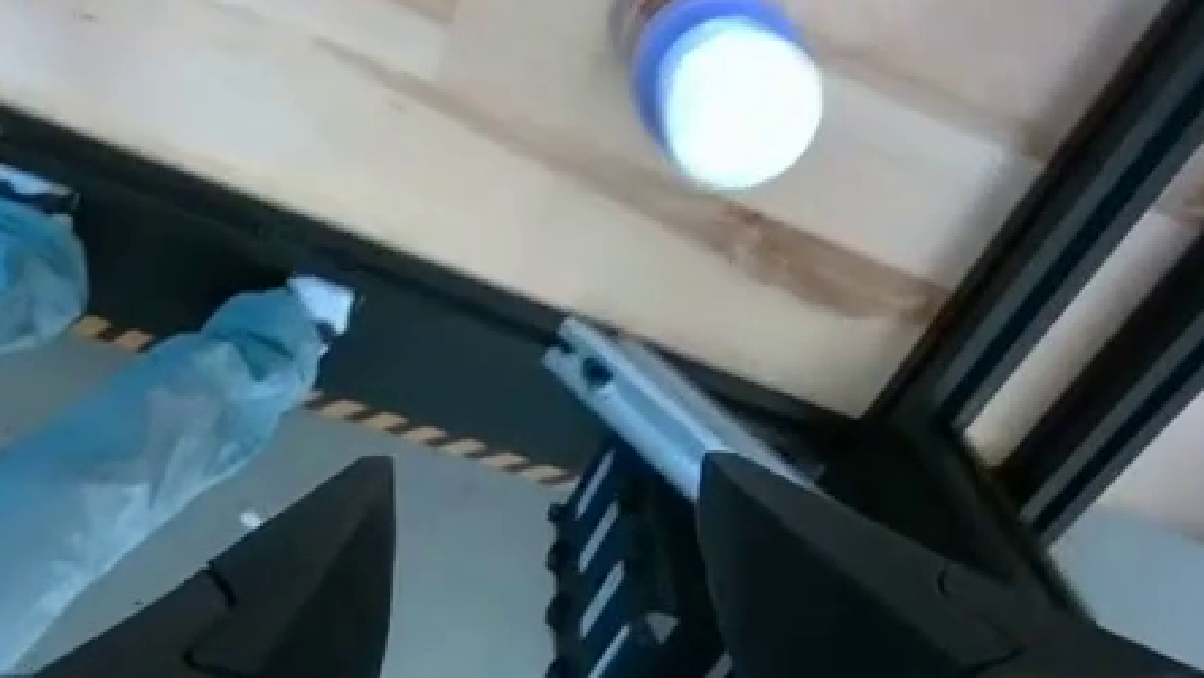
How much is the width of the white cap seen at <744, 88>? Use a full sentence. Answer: A grasp on the white cap seen at <744, 88> requires a jaw opening of about 1.0 in.
